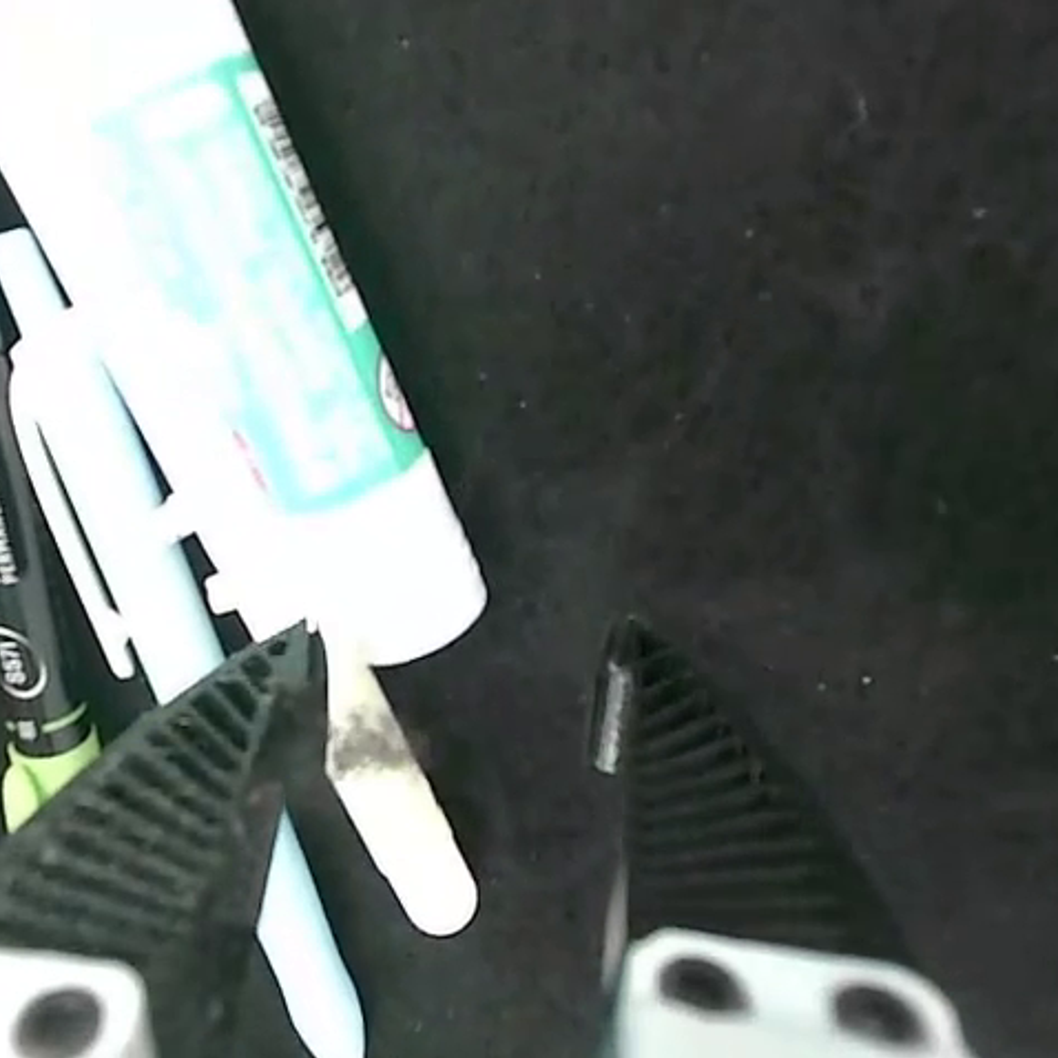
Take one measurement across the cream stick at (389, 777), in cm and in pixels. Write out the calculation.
Physical span: about 1.3 cm
Opposite edges: (341, 801), (419, 764)
Span in the image = sqrt((419 - 341)^2 + (801 - 764)^2) = 86 px
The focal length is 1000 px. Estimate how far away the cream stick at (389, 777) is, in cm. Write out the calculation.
Distance = focal length * physical span / span in the image = 1000 * 1.3 / 86 = 15.1 cm
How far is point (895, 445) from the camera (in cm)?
12.8
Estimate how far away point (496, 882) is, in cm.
16.3
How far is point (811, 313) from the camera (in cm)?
12.2
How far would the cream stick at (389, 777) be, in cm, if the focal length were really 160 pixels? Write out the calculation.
Distance = focal length * physical span / span in the image = 160 * 1.3 / 86 = 2.4 cm
